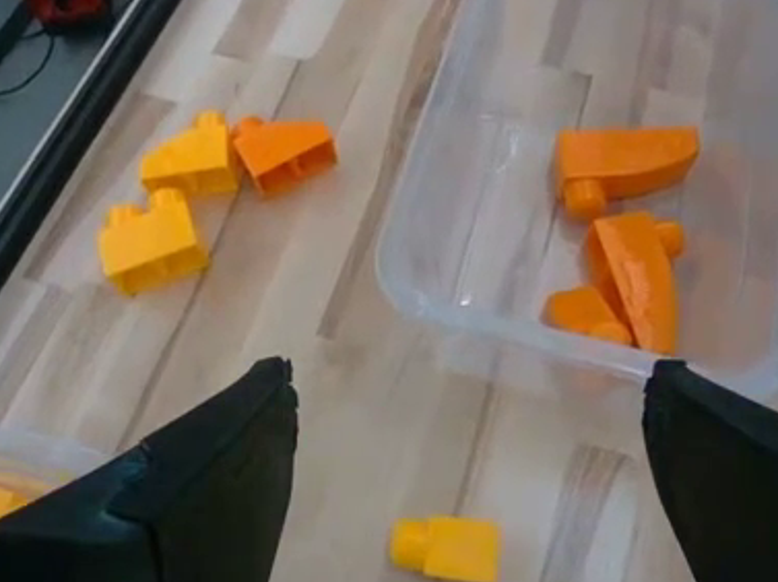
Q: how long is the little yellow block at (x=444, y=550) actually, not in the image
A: 2.4in.
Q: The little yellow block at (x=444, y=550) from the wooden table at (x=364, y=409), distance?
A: 4.0in.
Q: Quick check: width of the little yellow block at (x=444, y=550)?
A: 1.2in.
